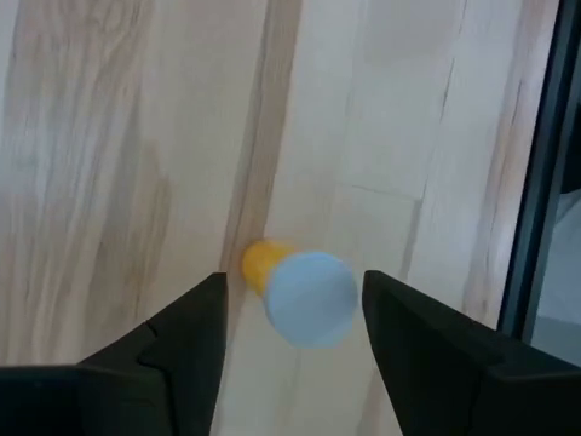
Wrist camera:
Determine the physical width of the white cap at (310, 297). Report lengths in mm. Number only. 26
